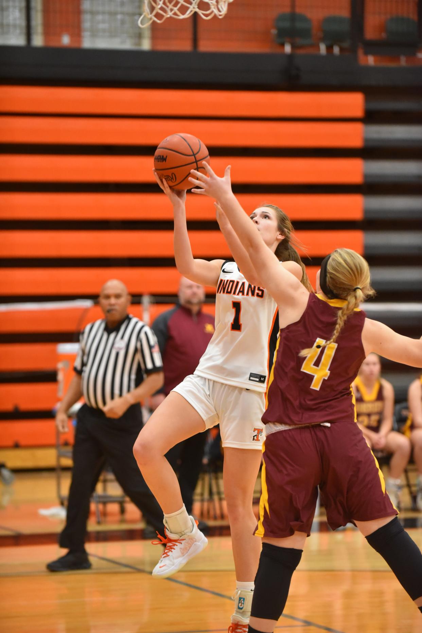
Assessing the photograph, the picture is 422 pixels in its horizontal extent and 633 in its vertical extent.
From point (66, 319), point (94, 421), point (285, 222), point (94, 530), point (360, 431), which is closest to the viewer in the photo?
point (360, 431)

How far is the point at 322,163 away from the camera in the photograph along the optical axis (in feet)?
65.3

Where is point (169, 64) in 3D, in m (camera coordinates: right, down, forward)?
(-0.50, -3.04, 18.91)

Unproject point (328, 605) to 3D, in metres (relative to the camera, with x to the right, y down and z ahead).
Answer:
(0.62, 1.52, 8.24)

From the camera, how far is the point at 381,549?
18.7ft

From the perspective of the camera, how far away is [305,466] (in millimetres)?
5551

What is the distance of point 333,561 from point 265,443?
4769mm

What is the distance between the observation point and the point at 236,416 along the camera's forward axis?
700 centimetres

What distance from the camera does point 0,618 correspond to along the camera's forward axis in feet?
25.5

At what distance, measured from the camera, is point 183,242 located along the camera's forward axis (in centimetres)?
718

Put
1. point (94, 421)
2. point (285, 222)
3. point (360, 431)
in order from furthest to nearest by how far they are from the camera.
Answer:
point (94, 421)
point (285, 222)
point (360, 431)

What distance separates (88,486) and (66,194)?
30.7ft

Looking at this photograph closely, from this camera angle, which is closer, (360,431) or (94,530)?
(360,431)

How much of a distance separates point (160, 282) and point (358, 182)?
9.55 feet

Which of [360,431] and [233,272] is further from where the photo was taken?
[233,272]

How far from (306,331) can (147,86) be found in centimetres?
1401

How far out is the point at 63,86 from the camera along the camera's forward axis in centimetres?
1906

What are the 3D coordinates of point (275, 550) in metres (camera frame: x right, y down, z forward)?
(0.23, 0.82, 5.52)

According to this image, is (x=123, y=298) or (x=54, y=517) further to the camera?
(x=54, y=517)

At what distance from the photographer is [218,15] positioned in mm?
10102

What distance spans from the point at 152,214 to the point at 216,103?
1.61 meters

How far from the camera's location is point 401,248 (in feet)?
66.4

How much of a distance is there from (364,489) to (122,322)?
5.24 metres
